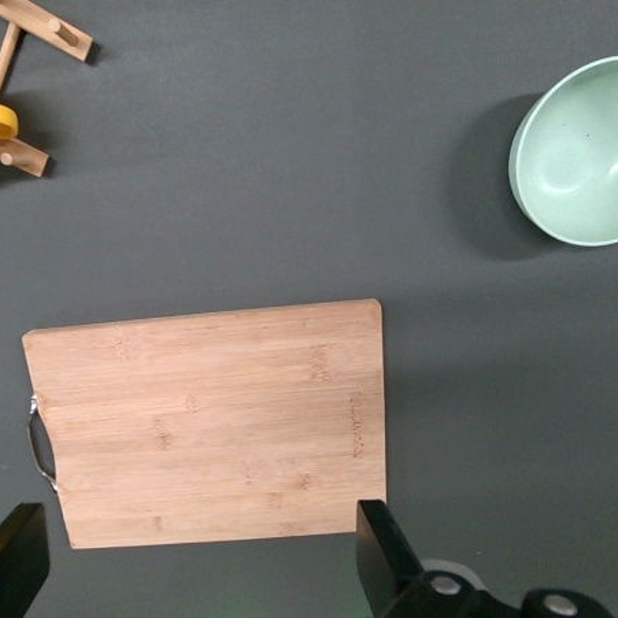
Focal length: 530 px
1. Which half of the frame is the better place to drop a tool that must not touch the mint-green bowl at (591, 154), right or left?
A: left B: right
A
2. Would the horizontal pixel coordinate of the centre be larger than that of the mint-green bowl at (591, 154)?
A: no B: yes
A
